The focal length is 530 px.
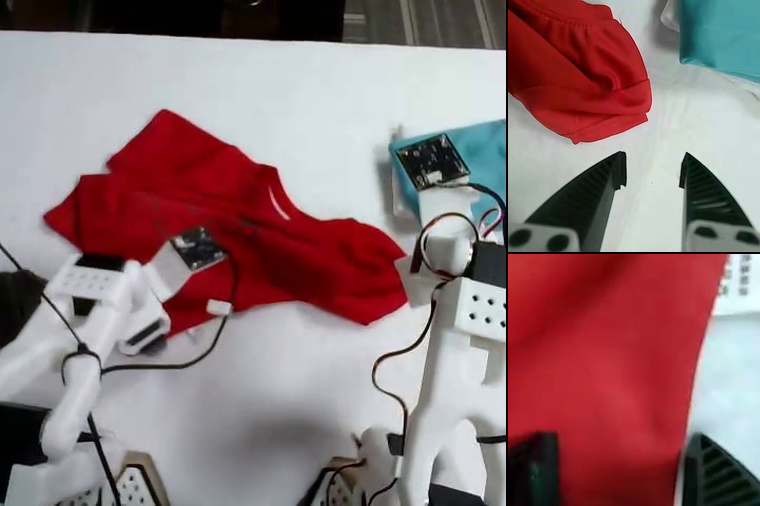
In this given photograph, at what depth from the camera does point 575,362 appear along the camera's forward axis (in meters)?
0.12

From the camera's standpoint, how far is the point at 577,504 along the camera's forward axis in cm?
13.0

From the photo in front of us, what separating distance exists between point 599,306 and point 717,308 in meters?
0.03

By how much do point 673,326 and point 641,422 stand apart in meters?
0.02

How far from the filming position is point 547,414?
12.4 cm

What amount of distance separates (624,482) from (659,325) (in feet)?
0.13

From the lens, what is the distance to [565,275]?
0.375 ft

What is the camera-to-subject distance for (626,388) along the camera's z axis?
0.12 m

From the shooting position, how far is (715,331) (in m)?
0.12

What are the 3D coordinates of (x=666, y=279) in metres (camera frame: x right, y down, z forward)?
(0.007, -0.022, 0.117)

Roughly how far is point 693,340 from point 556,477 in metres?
0.04

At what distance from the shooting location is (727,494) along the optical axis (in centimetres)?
10.7

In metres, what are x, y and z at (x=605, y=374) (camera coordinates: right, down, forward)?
(-0.007, -0.001, 0.122)

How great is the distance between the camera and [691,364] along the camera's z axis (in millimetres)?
121

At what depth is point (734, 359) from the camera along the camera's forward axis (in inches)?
4.74

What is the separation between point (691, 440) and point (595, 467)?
23mm

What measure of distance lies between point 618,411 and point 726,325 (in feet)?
0.10

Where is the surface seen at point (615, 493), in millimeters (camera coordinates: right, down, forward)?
(-4, 27, 128)
